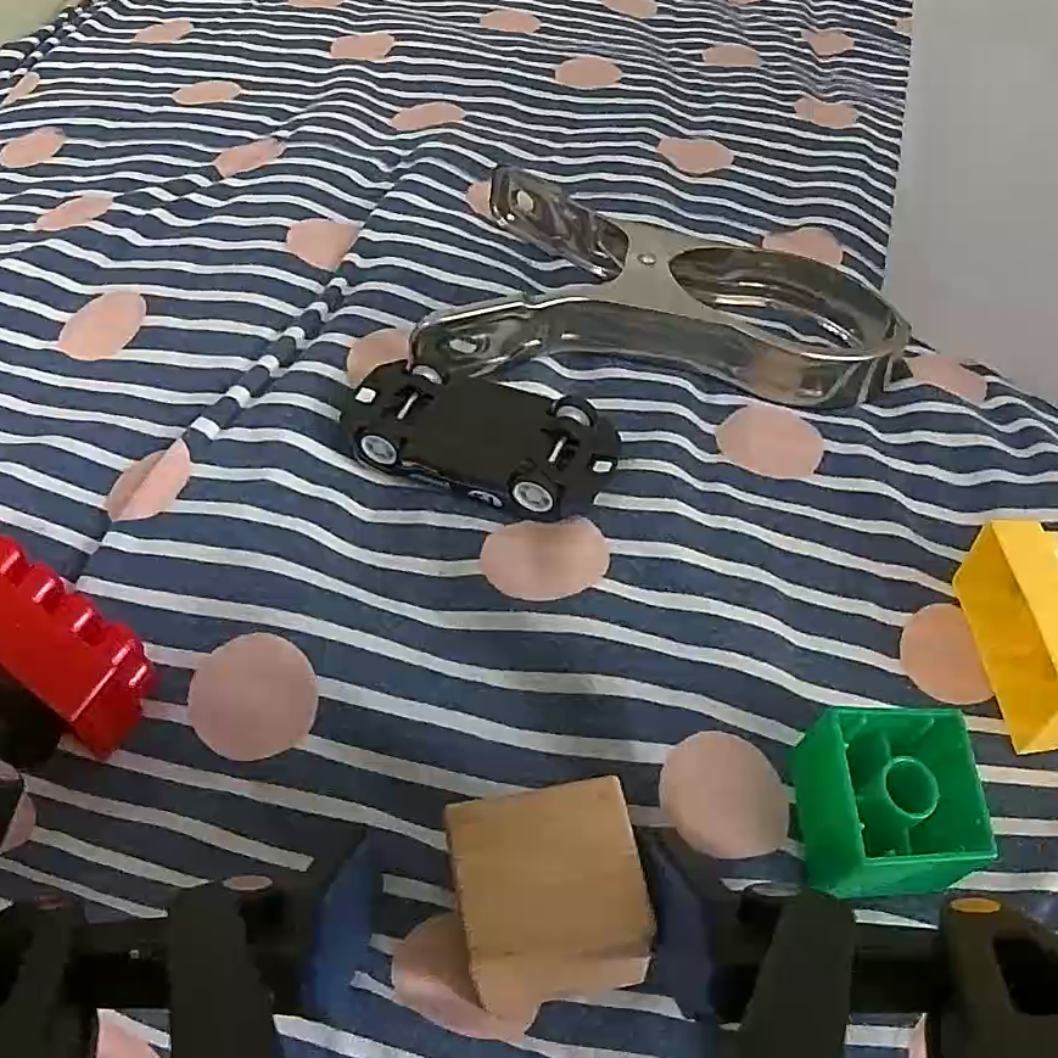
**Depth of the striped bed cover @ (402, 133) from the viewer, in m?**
around 0.292 meters

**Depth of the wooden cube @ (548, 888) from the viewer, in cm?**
around 13.0 centimeters

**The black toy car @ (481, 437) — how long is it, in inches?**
around 2.5 inches

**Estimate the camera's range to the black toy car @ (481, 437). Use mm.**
around 199 millimeters

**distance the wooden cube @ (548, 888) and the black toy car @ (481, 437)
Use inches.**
around 4.2 inches

